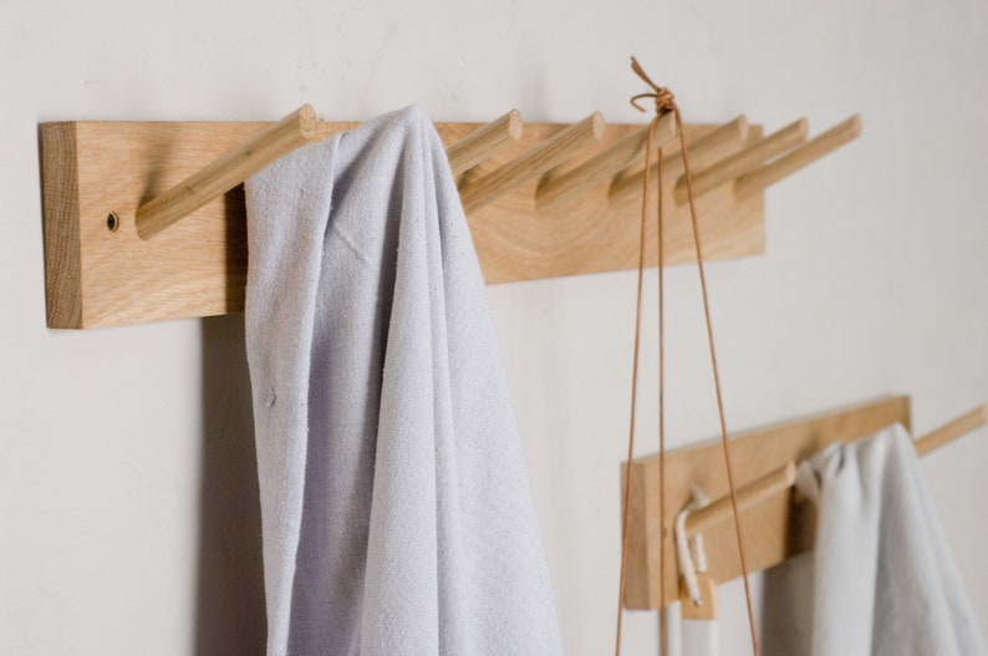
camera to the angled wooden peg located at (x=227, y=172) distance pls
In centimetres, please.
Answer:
Around 93.0 centimetres
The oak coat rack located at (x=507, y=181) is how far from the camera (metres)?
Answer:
Around 1.084 metres
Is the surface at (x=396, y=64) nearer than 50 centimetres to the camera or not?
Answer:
No
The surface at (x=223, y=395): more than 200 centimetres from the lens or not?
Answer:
No
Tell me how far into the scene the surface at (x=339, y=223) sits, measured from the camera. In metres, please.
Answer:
Around 1.005 metres
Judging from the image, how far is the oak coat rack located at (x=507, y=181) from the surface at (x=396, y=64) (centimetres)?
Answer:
Around 10.3 centimetres
